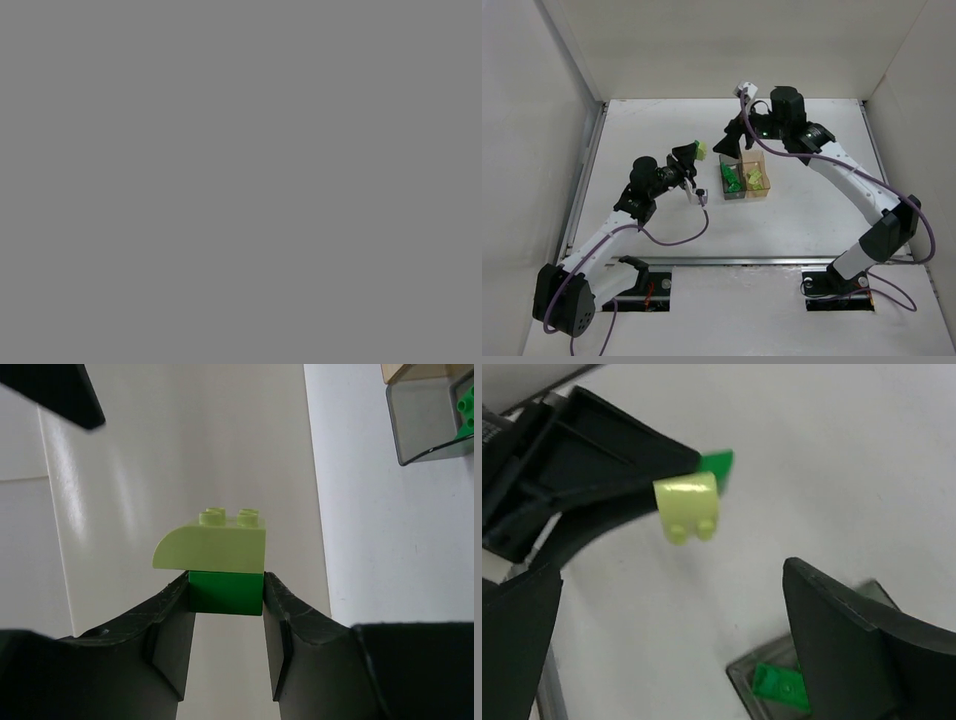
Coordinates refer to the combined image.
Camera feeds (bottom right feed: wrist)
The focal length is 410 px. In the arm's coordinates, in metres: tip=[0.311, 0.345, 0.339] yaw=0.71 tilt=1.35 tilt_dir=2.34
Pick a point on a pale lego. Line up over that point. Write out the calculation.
Pale lego: pixel (689, 506)
Spot straight below the gripper: (752, 666)
Offset right in the image ~ -0.004 m
Offset up in the image ~ 0.051 m
Image right, in the arm's axes = (cos(yaw), sin(yaw)) = (cos(0.71), sin(0.71)) = (0.758, 0.652)
Image up, in the arm's axes = (-sin(yaw), cos(yaw)) = (-0.652, 0.758)
Move = offset right * image right + offset up * image up = -0.004 * (0.758, 0.652) + 0.051 * (-0.652, 0.758) = (-0.036, 0.036) m
Goal = tip + move = (0.311, 0.345) + (-0.036, 0.036) = (0.275, 0.381) m
Distance to move = sqrt((-0.036)**2 + 0.036**2) = 0.051 m
Lined up to begin with (within 0.02 m)? 0.051 >= 0.02, so no
